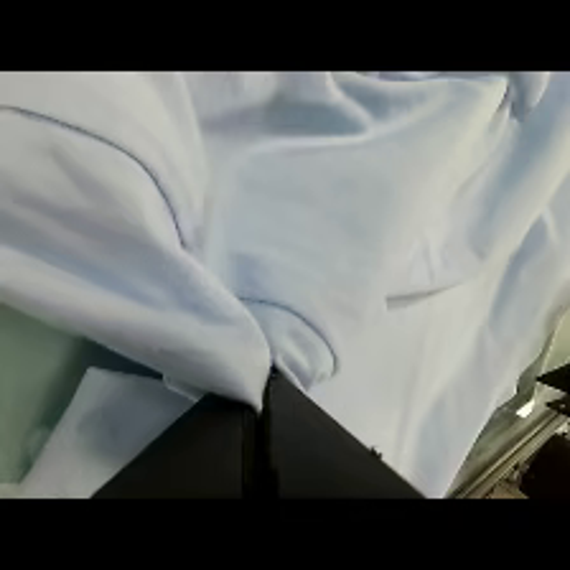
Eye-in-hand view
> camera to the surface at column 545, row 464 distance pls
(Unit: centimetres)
About 65.0 centimeters.
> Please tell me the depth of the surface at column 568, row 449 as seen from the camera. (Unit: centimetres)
About 66.2 centimeters.
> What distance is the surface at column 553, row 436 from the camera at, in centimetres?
About 68.8 centimeters.
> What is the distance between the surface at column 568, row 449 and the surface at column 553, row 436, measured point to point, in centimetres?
About 2.7 centimeters.
